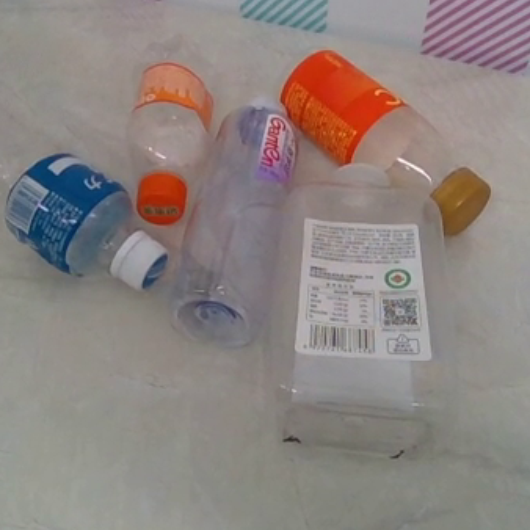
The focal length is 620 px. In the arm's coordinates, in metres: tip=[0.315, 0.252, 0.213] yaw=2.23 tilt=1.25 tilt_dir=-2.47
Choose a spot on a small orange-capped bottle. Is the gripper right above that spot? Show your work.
Small orange-capped bottle: pixel (170, 119)
Where the gripper would land: below the picture
Error right in the picture ≈ -0.049 m
Error up in the picture ≈ 0.290 m
Picture right, in the arm's axes = (cos(yaw), sin(yaw)) = (cos(2.23), sin(2.23)) = (-0.612, 0.790)
Picture up, in the arm's axes = (-sin(yaw), cos(yaw)) = (-0.790, -0.612)
Move = error right × picture right + error up × picture up = -0.049 × (-0.612, 0.790) + 0.290 × (-0.790, -0.612) = (-0.199, -0.216) m
New position = tip + move = (0.315, 0.252) + (-0.199, -0.216) = (0.116, 0.036) m
Length of the move = √((-0.199)² + (-0.216)²) = 0.294 m
Lined up (within 0.02 m)? 0.294 ≥ 0.02, so no
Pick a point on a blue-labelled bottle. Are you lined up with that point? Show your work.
Blue-labelled bottle: pixel (72, 214)
Where the gripper would land: below the picture
Error right in the picture ≈ -0.098 m
Error up in the picture ≈ 0.207 m
Picture right, in the arm's axes = (cos(yaw), sin(yaw)) = (cos(2.23), sin(2.23)) = (-0.612, 0.790)
Picture up, in the arm's axes = (-sin(yaw), cos(yaw)) = (-0.790, -0.612)
Move = error right × picture right + error up × picture up = -0.098 × (-0.612, 0.790) + 0.207 × (-0.790, -0.612) = (-0.104, -0.204) m
New position = tip + move = (0.315, 0.252) + (-0.104, -0.204) = (0.211, 0.048) m
Length of the move = √((-0.104)² + (-0.204)²) = 0.229 m
Lined up (within 0.02 m)? 0.229 ≥ 0.02, so no
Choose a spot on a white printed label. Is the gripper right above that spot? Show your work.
White printed label: pixel (361, 311)
Where the gripper would land: below the picture
Error right in the picture ≈ 0.052 m
Error up in the picture ≈ 0.138 m
Picture right, in the arm's axes = (cos(yaw), sin(yaw)) = (cos(2.23), sin(2.23)) = (-0.612, 0.790)
Picture up, in the arm's axes = (-sin(yaw), cos(yaw)) = (-0.790, -0.612)
Move = error right × picture right + error up × picture up = 0.052 × (-0.612, 0.790) + 0.138 × (-0.790, -0.612) = (-0.141, -0.043) m
New position = tip + move = (0.315, 0.252) + (-0.141, -0.043) = (0.174, 0.209) m
Length of the move = √((-0.141)² + (-0.043)²) = 0.147 m
Lined up (within 0.02 m)? 0.147 ≥ 0.02, so no
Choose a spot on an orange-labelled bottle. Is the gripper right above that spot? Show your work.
Orange-labelled bottle: pixel (352, 116)
Where the gripper would land: below the picture
Error right in the picture ≈ 0.067 m
Error up in the picture ≈ 0.284 m
Picture right, in the arm's axes = (cos(yaw), sin(yaw)) = (cos(2.23), sin(2.23)) = (-0.612, 0.790)
Picture up, in the arm's axes = (-sin(yaw), cos(yaw)) = (-0.790, -0.612)
Move = error right × picture right + error up × picture up = 0.067 × (-0.612, 0.790) + 0.284 × (-0.790, -0.612) = (-0.265, -0.121) m
New position = tip + move = (0.315, 0.252) + (-0.265, -0.121) = (0.050, 0.131) m
Length of the move = √((-0.265)² + (-0.121)²) = 0.291 m
Lined up (within 0.02 m)? 0.291 ≥ 0.02, so no
